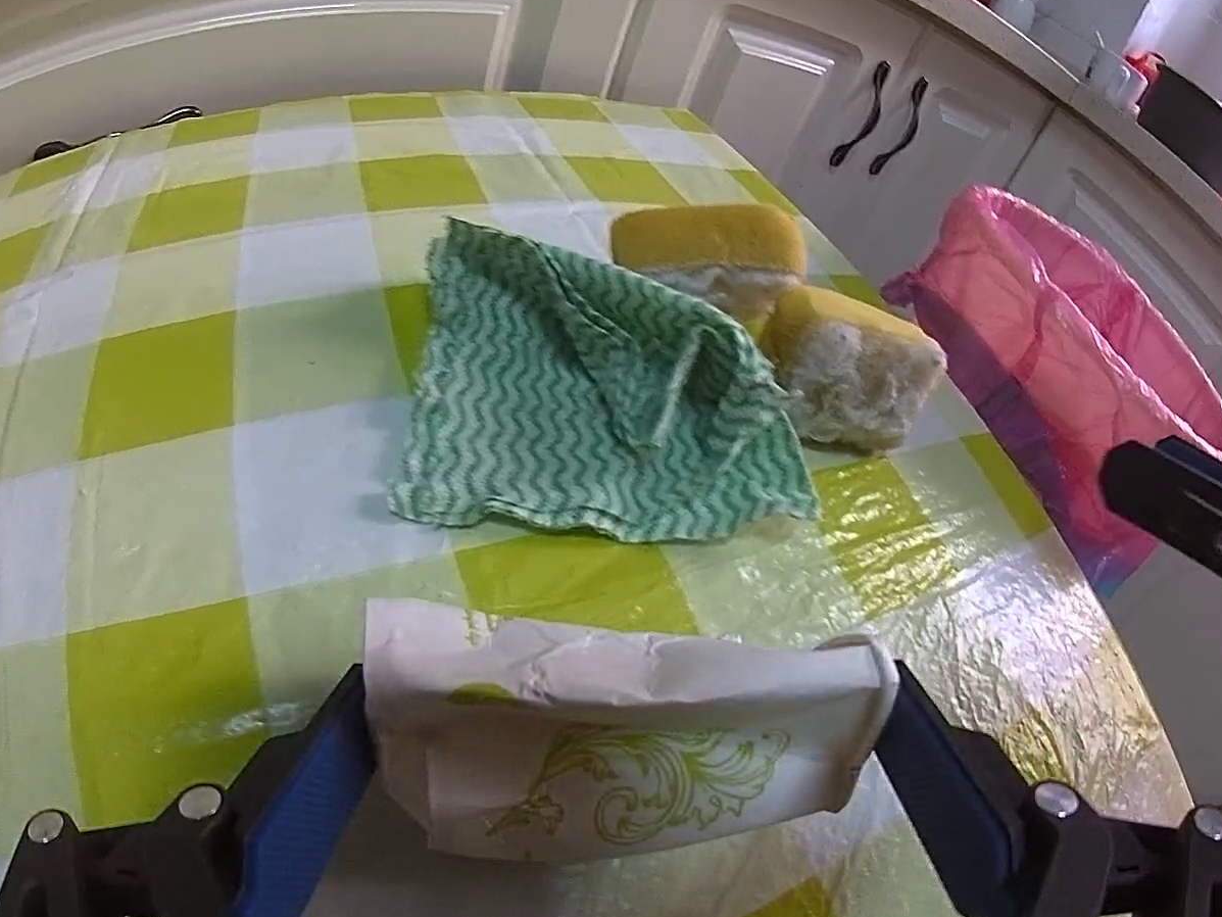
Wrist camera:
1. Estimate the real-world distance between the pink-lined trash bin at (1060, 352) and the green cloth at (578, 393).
Straight-line distance, the pink-lined trash bin at (1060, 352) to the green cloth at (578, 393): 22.2 cm.
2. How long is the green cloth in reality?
In real life, the green cloth is about 11.5 cm long.
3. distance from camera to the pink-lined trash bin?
The estimated depth of the pink-lined trash bin from the camera is 23.6 cm.
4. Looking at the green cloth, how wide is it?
The physical width of the green cloth comes out to 7.5 cm.
